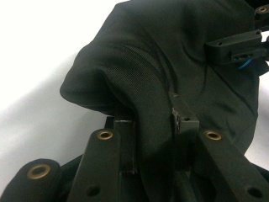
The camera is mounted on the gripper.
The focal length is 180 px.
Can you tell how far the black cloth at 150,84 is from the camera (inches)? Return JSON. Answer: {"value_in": 3.4}
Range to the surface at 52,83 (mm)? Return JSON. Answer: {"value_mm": 175}
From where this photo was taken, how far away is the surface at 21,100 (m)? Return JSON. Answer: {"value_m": 0.158}
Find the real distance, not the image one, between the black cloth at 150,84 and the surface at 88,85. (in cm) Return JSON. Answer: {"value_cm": 3.4}
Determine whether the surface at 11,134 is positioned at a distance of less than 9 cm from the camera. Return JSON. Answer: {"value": false}
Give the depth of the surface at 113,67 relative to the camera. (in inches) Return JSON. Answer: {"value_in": 3.5}
